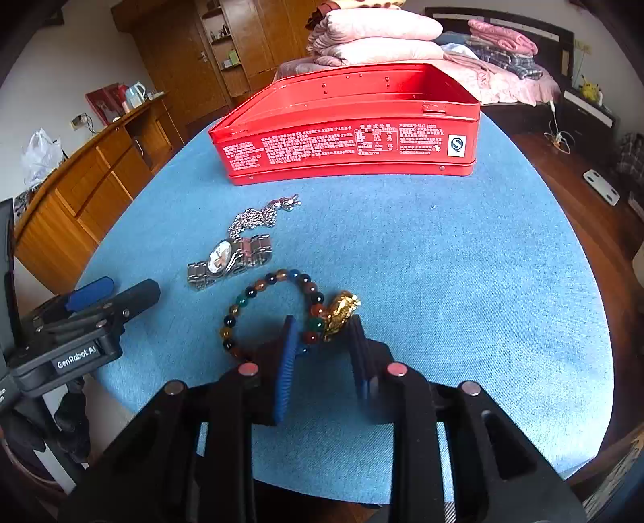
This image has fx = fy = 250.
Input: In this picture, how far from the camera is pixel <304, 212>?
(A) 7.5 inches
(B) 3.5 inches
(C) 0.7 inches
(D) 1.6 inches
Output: (A)
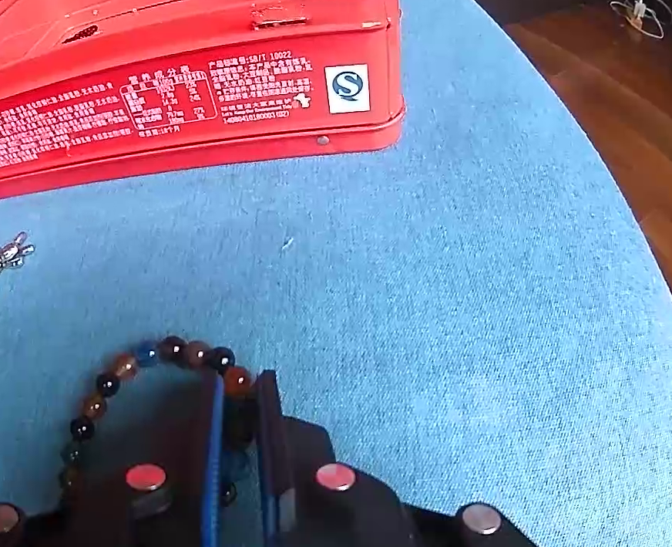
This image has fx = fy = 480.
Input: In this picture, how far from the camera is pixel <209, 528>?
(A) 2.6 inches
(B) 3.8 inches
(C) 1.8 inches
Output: (A)
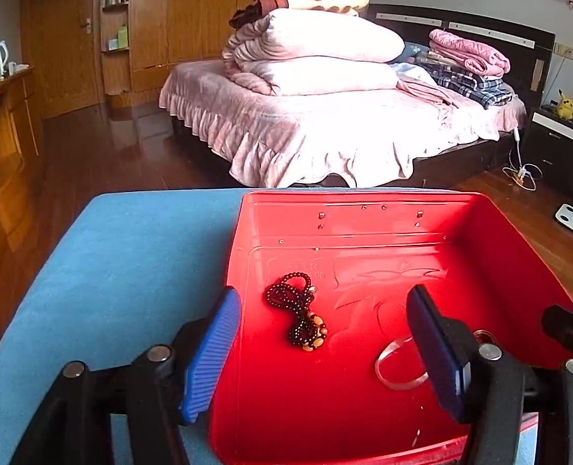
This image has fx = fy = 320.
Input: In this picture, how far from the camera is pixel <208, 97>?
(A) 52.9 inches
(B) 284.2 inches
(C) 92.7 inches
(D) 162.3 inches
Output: (A)
